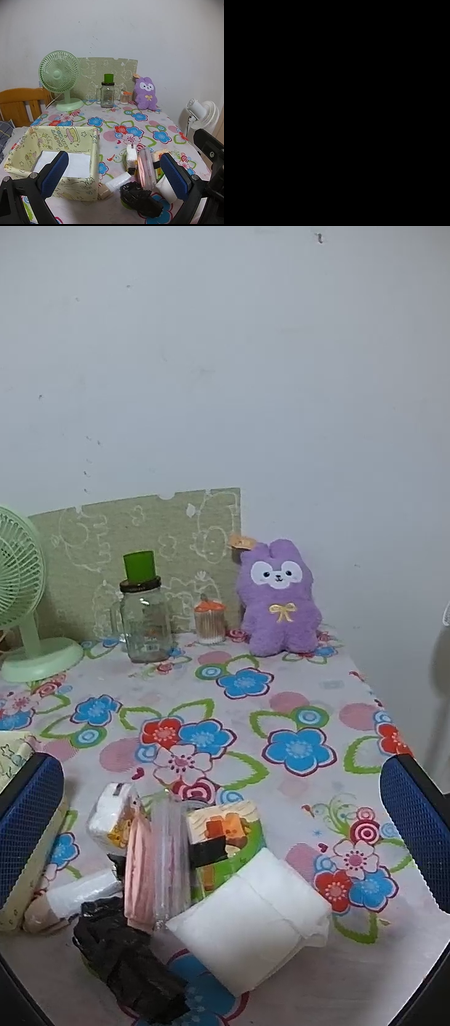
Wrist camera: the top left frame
> Okay, the tissue pack at (131,155) versus the crumpled black bag at (140,198): which one's closer to the camera?
A. the tissue pack
B. the crumpled black bag
B. the crumpled black bag
> Work out how far the yellow fabric box at (54,138) is from the camera's viewpoint.
A. 14.0 cm
B. 27.3 cm
B. 27.3 cm
> I need to know which of pixel (122,88) and the small white roll at (116,181) is farther from the camera.
A. the small white roll at (116,181)
B. pixel (122,88)
B. pixel (122,88)
> Which lies at a shorter distance from the camera: pixel (69,154) or pixel (109,135)?
A. pixel (109,135)
B. pixel (69,154)
B. pixel (69,154)
> How far away from the viewer does pixel (30,100) sit?
A. 68.6 cm
B. 150.4 cm
C. 329.7 cm
A. 68.6 cm
> What depth does the camera see pixel (190,122) at?
A. 116.9 cm
B. 198.2 cm
C. 68.9 cm
C. 68.9 cm
> For this image, determine the depth of pixel (154,34).
A. 57.7 cm
B. 27.5 cm
A. 57.7 cm
